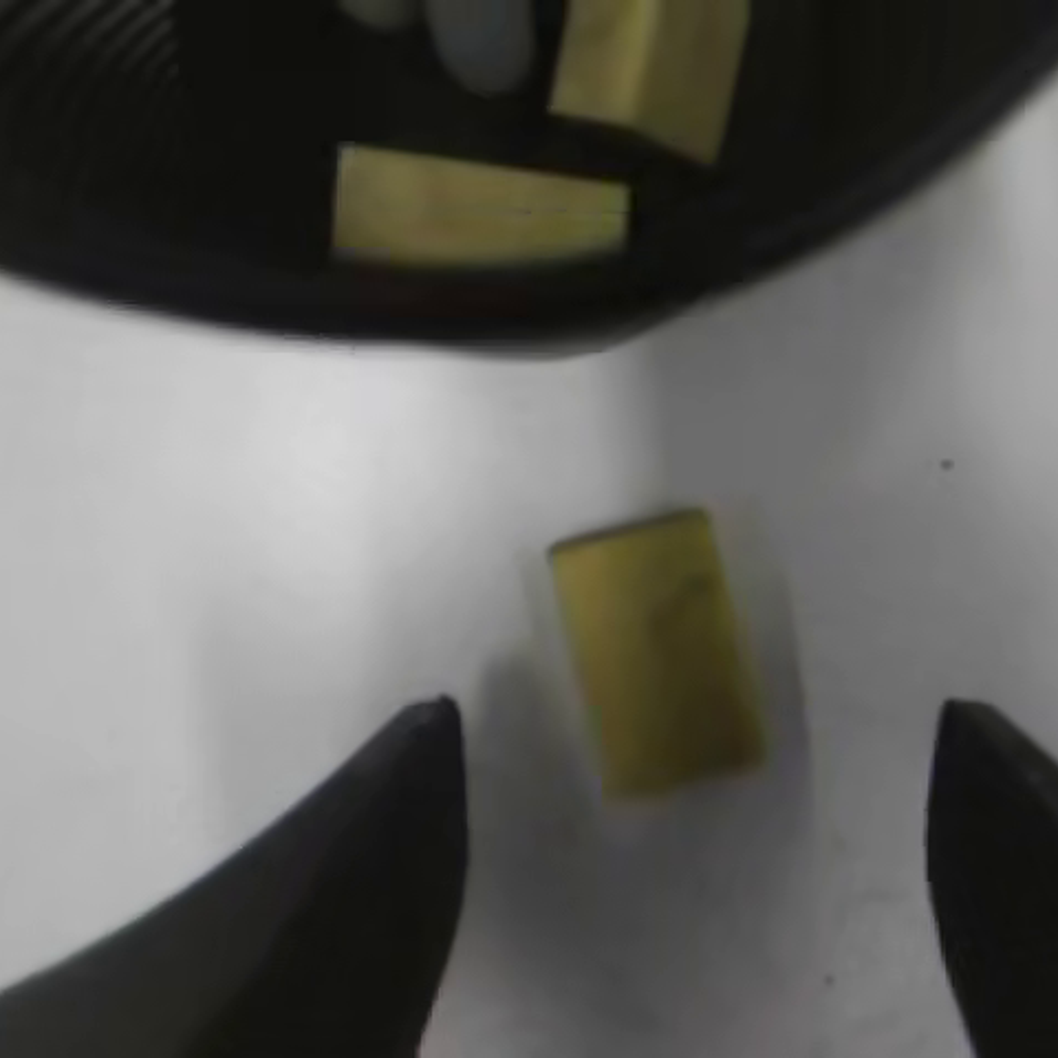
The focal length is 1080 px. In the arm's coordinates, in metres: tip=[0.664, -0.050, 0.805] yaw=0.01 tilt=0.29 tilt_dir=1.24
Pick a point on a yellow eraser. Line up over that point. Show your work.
Yellow eraser: pixel (644, 600)
Spot straight below the gripper: (675, 715)
Gap right in the image ≈ -0.004 m
Gap up in the image ≈ 0.015 m
Image right, in the arm's axes = (cos(yaw), sin(yaw)) = (cos(0.01), sin(0.01)) = (1.000, 0.010)
Image up, in the arm's axes = (-sin(yaw), cos(yaw)) = (-0.010, 1.000)
Move = gap right × image right + gap up × image up = -0.004 × (1.000, 0.010) + 0.015 × (-0.010, 1.000) = (-0.004, 0.015) m
Target = tip + move = (0.664, -0.050) + (-0.004, 0.015) = (0.660, -0.035) m
Distance to move = √((-0.004)² + 0.015²) = 0.016 m
Lined up already (within 0.02 m)? 0.016 < 0.02, so yes
